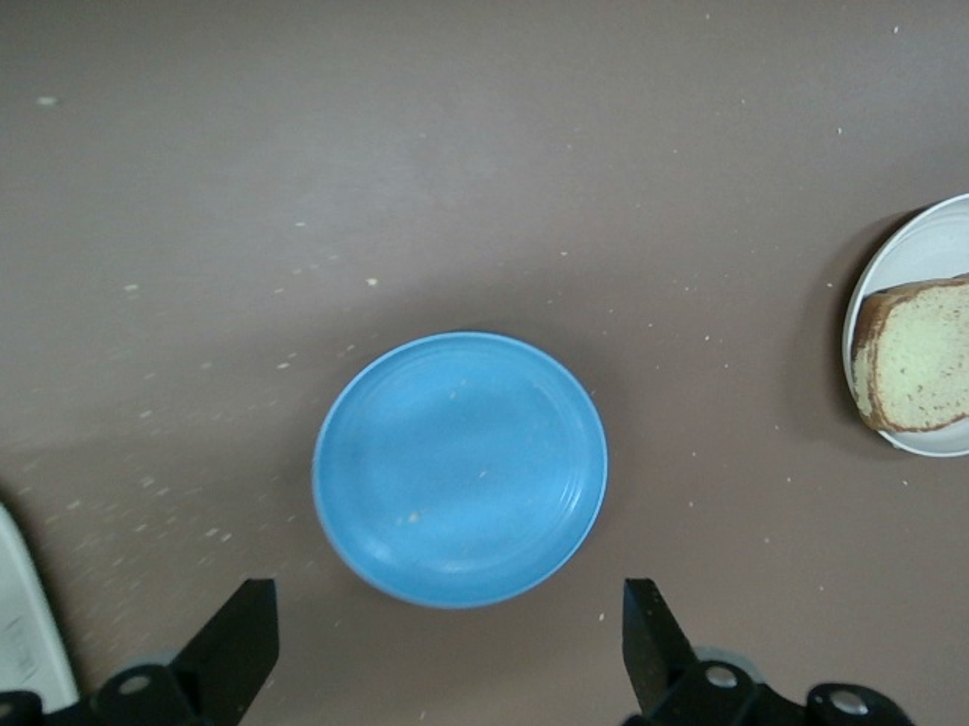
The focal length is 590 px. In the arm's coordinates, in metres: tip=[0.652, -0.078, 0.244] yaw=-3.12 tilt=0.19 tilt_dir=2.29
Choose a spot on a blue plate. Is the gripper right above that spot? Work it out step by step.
Blue plate: at (459, 462)
Where the gripper would land: (430, 382)
Error right in the picture ≈ 0.018 m
Error up in the picture ≈ -0.059 m
Picture right, in the arm's axes = (cos(yaw), sin(yaw)) = (cos(-3.12), sin(-3.12)) = (-1.000, -0.022)
Picture up, in the arm's axes = (-sin(yaw), cos(yaw)) = (0.022, -1.000)
Move = error right × picture right + error up × picture up = 0.018 × (-1.000, -0.022) + (-0.059) × (0.022, -1.000) = (-0.019, 0.059) m
Target = tip + move = (0.652, -0.078) + (-0.019, 0.059) = (0.633, -0.019) m
Distance to move = √((-0.019)² + 0.059²) = 0.062 m
Lined up (within 0.02 m)? 0.062 ≥ 0.02, so no
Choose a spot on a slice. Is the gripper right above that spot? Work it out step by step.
Slice: at (910, 347)
Where the gripper would land: (430, 382)
Error right in the picture ≈ 0.339 m
Error up in the picture ≈ 0.012 m
Picture right, in the arm's axes = (cos(yaw), sin(yaw)) = (cos(-3.12), sin(-3.12)) = (-1.000, -0.022)
Picture up, in the arm's axes = (-sin(yaw), cos(yaw)) = (0.022, -1.000)
Move = error right × picture right + error up × picture up = 0.339 × (-1.000, -0.022) + 0.012 × (0.022, -1.000) = (-0.339, -0.019) m
Target = tip + move = (0.652, -0.078) + (-0.339, -0.019) = (0.313, -0.097) m
Distance to move = √((-0.339)² + (-0.019)²) = 0.340 m
Lined up (within 0.02 m)? 0.340 ≥ 0.02, so no
